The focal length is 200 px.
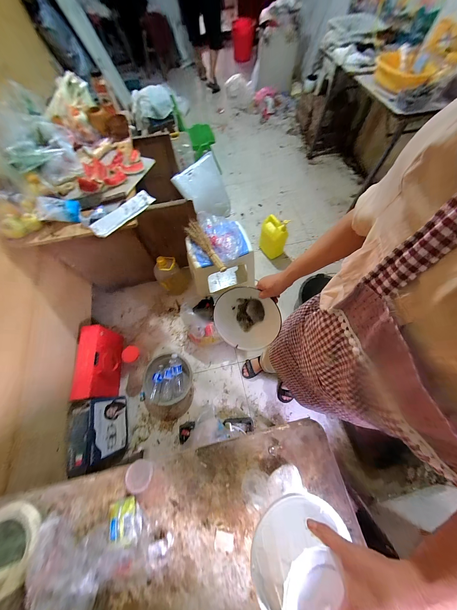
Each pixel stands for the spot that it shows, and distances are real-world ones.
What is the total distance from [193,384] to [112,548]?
821mm

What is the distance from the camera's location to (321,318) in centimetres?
29.6

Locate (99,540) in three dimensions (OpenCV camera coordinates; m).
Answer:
(-0.280, 0.512, 0.433)

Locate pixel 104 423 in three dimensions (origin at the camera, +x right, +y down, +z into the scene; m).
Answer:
(-0.637, 0.609, 1.019)

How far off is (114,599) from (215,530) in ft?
0.75

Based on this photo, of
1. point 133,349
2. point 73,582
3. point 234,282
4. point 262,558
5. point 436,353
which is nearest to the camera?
point 436,353

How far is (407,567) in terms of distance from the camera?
0.24 m

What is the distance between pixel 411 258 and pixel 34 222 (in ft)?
4.13

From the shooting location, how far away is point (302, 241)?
5.562ft

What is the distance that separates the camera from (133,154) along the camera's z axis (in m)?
1.06

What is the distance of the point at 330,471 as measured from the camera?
0.49 metres

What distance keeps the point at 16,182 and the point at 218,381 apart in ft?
4.54

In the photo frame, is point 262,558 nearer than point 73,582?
Yes

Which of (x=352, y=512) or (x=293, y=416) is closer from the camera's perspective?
(x=352, y=512)

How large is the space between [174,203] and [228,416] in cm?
122.3

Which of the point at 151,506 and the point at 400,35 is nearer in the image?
the point at 151,506

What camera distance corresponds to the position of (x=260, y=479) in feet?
1.49

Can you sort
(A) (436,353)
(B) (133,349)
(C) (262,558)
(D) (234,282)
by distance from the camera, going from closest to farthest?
(A) (436,353) < (C) (262,558) < (B) (133,349) < (D) (234,282)

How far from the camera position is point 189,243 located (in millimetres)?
1074

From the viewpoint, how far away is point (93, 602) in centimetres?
39.8

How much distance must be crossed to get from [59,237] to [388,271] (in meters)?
1.16

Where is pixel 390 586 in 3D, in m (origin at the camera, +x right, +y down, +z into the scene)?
(0.187, 0.326, 0.231)

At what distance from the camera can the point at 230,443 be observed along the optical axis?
50.3 cm
